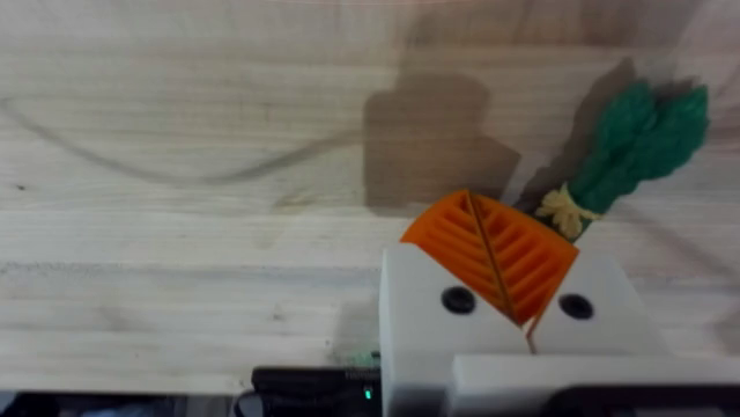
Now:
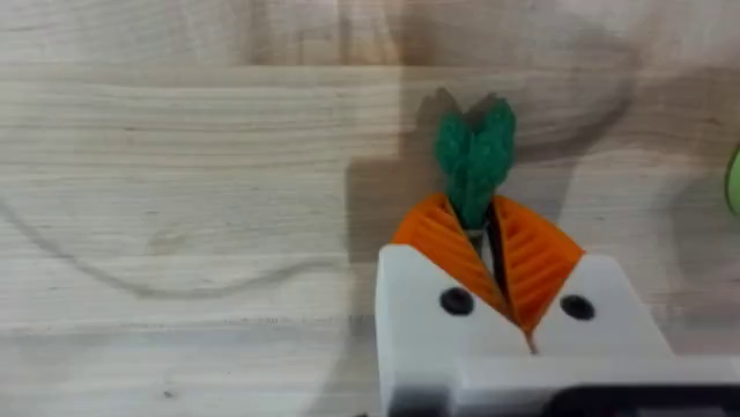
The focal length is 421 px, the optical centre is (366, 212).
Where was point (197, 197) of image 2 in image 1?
[328, 169]
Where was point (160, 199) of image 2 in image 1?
[291, 169]
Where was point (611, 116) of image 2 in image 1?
out of view
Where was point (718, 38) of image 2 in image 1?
out of view
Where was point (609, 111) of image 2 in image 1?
out of view
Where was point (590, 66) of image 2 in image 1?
out of view
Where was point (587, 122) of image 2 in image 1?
out of view
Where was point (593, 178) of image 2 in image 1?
out of view
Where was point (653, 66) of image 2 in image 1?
out of view
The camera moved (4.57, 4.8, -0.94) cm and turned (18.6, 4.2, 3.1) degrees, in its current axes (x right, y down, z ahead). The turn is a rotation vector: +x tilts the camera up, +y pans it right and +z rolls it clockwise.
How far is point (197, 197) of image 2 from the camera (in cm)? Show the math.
In image 1: (328, 169)
Lens distortion: small
Corrected for the turn = (328, 169) rotated by (-18.6, -4.2, -3.1) degrees = (297, 311)
Disparity in y = 311 − 197 = 114 px
Pixels from centre = 311 − 212 = 99 px
Depth = (focal length × move down − pixels from centre × move ahead) / disparity = (421 × 4.8 − 99 × (-0.94)) / 114 = (2020.8 − (-93.06)) / 114 = 2113.86 / 114 = 18.5 cm
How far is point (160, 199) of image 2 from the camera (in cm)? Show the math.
In image 1: (291, 169)
Lens distortion: small
Corrected for the turn = (291, 169) rotated by (-18.6, -4.2, -3.1) degrees = (258, 313)
Disparity in y = 313 − 199 = 114 px
Pixels from centre = 313 − 212 = 101 px
Depth = (focal length × move down − pixels from centre × move ahead) / disparity = (421 × 4.8 − 101 × (-0.94)) / 114 = (2020.8 − (-94.94)) / 114 = 2115.74 / 114 = 18.6 cm
